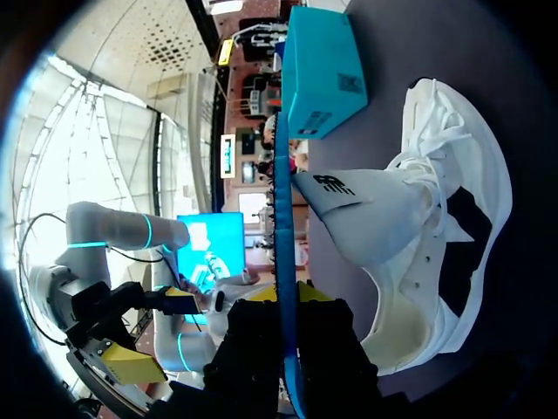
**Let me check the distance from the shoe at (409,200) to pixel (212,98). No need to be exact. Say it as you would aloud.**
seven hundred forty-six centimetres

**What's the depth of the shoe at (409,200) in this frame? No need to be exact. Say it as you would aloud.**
nine centimetres

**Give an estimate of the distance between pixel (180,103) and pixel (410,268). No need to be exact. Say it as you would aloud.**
six hundred seventy-one centimetres

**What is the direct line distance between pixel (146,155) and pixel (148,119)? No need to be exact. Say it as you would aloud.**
one hundred twenty-one centimetres

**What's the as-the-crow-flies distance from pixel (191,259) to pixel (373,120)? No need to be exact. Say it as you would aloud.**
one hundred sixty-four centimetres

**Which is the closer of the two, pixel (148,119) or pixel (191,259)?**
pixel (191,259)

